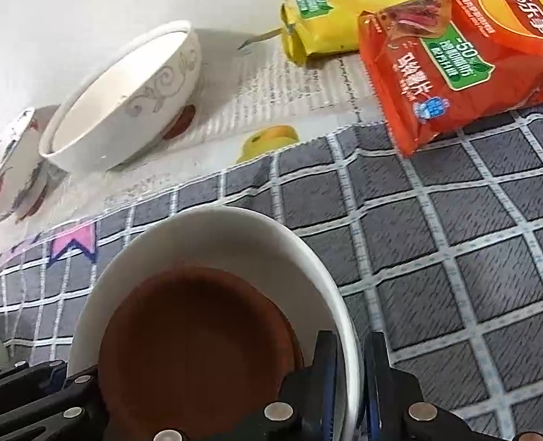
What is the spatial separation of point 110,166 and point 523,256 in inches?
12.72

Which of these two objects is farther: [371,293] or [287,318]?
[371,293]

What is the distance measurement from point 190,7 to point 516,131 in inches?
14.26

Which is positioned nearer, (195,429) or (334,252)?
(195,429)

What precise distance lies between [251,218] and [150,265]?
5.4 centimetres

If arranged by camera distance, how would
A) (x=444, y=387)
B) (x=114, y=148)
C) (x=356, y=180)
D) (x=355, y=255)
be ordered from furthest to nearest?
1. (x=114, y=148)
2. (x=356, y=180)
3. (x=355, y=255)
4. (x=444, y=387)

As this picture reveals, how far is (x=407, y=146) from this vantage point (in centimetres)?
17.9

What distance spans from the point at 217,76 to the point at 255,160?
0.17 m

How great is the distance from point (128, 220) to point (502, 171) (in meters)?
0.26

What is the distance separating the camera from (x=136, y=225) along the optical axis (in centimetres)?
25.9

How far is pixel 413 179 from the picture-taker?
0.18 metres

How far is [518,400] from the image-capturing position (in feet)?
0.32

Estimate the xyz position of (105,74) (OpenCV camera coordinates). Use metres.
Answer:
(-0.211, -0.177, 0.379)

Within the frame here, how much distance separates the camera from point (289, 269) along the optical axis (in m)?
0.13

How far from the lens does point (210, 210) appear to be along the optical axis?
0.435 feet

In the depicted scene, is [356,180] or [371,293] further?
[356,180]

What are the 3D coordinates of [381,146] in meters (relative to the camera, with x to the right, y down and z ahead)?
(0.065, -0.046, 0.208)

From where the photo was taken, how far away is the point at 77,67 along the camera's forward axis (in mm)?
398

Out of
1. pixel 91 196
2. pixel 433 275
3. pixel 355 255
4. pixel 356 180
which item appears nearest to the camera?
pixel 433 275

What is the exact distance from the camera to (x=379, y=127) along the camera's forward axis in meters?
0.22

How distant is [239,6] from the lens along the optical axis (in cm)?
36.1

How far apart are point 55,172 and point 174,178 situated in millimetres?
277

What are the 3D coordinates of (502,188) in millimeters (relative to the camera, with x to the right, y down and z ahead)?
(122, -20, 162)
